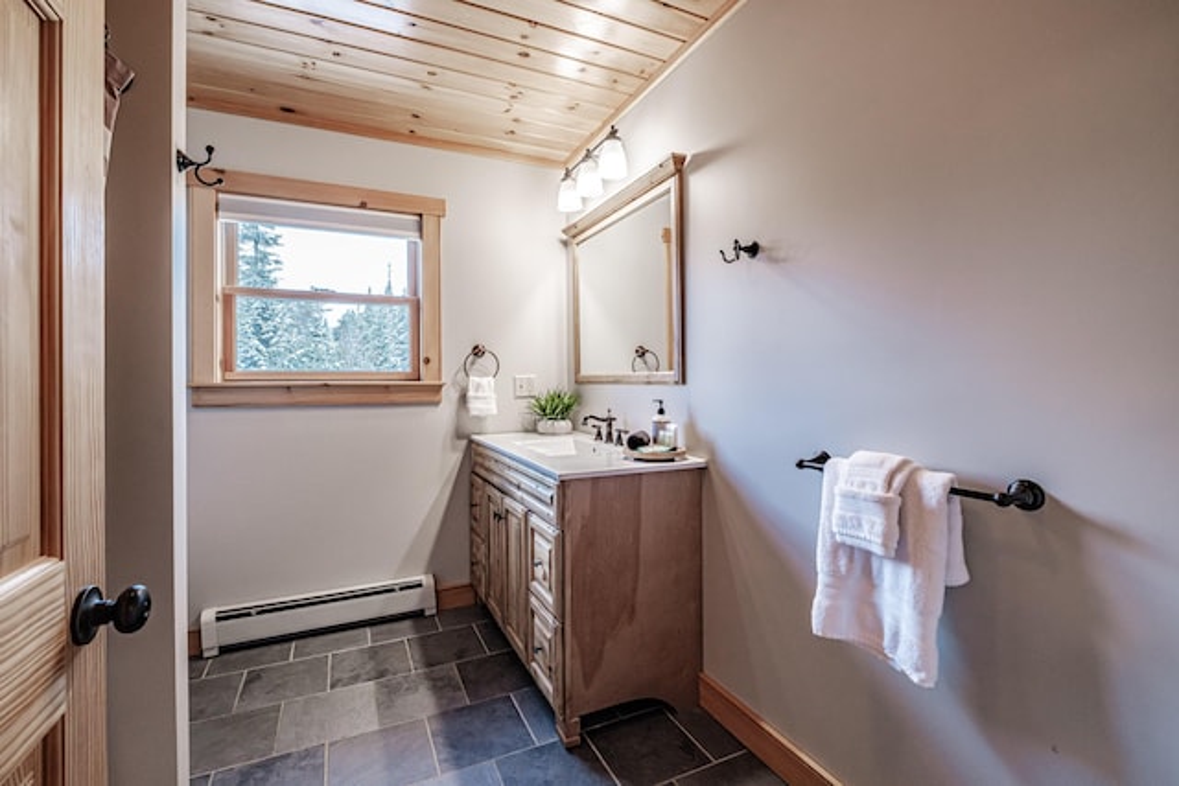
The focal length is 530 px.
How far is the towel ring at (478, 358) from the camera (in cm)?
279.3
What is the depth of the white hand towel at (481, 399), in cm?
272.9
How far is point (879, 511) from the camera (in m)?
1.165
